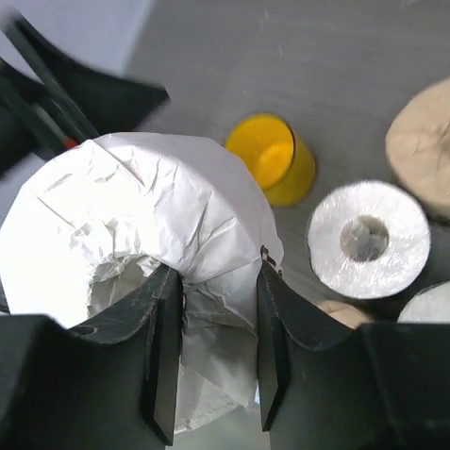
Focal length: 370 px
Q1. Can you confirm whether the white roll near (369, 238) is narrower than 60 mm? True or false?
A1. false

Q2. hey, quick one: which side does the white roll need to scoot toward to be centred horizontally in the picture?
A2. left

